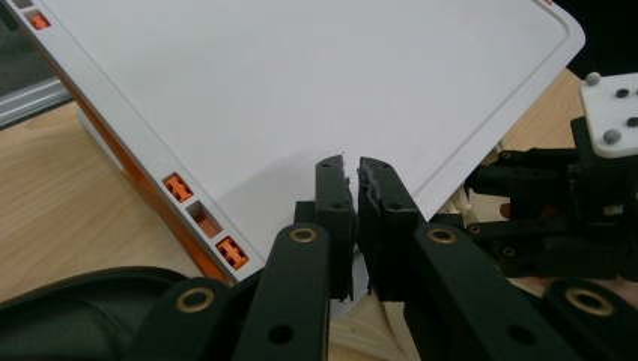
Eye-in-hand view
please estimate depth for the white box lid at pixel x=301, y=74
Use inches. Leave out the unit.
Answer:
5.2
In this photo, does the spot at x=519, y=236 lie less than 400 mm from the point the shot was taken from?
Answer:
Yep.
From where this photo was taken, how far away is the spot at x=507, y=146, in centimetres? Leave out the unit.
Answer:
38.0
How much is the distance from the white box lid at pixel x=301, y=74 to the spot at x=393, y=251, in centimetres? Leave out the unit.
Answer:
8.5
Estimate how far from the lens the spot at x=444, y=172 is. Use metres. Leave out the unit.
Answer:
0.126
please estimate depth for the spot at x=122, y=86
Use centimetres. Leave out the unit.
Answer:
11.2
